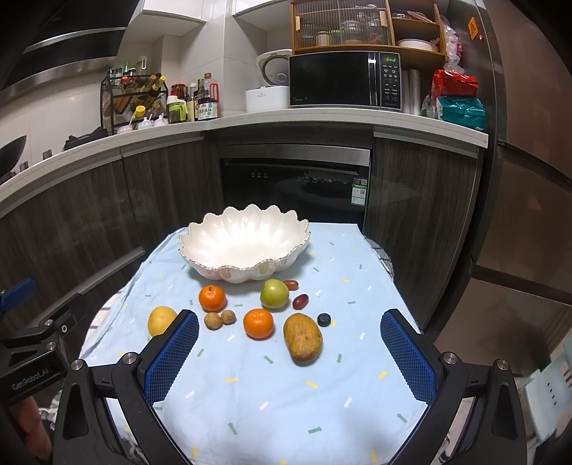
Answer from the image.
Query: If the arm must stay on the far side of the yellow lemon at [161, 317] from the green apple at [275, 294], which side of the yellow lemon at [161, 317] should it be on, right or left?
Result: left
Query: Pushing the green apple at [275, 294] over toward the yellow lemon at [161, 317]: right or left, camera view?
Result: left
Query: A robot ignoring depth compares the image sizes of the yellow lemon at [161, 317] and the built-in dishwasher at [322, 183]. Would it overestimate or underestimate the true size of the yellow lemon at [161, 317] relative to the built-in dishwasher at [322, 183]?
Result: overestimate
